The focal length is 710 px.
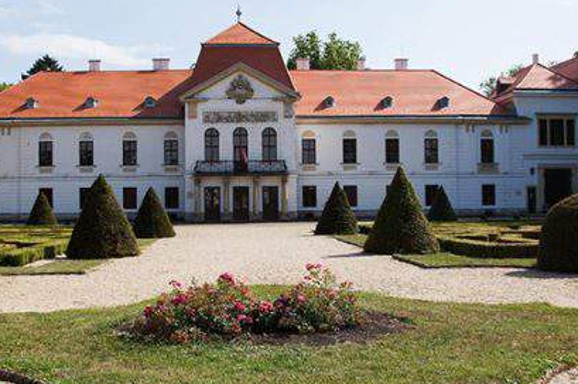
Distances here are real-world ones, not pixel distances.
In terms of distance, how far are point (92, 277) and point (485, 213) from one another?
32149 mm

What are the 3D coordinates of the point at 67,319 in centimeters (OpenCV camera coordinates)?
(-303, 175, 956)

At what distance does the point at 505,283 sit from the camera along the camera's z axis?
1415 cm

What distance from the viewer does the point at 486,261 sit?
17674 millimetres

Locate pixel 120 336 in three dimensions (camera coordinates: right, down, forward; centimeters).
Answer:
(-198, 170, 824)

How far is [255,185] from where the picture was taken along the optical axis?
1648 inches

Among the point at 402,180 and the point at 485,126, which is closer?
the point at 402,180

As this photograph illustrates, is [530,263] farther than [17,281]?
Yes

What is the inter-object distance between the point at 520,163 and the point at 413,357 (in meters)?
39.9

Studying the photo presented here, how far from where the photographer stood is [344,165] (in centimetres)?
4367

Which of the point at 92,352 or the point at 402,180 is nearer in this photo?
the point at 92,352

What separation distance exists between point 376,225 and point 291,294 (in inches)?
480

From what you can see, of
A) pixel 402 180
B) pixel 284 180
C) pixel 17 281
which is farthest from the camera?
pixel 284 180

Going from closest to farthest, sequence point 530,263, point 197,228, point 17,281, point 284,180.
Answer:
1. point 17,281
2. point 530,263
3. point 197,228
4. point 284,180

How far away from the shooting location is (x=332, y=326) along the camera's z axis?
8566 mm

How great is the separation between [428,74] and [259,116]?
13341 millimetres

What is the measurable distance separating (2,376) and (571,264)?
1250 centimetres

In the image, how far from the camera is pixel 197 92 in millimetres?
41539

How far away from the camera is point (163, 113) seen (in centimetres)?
4320

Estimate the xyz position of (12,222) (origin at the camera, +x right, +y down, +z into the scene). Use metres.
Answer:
(-16.46, 1.80, 41.43)

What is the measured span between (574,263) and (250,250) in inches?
374

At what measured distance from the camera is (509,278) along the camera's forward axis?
14801 millimetres

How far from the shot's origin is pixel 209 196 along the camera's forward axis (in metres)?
42.1
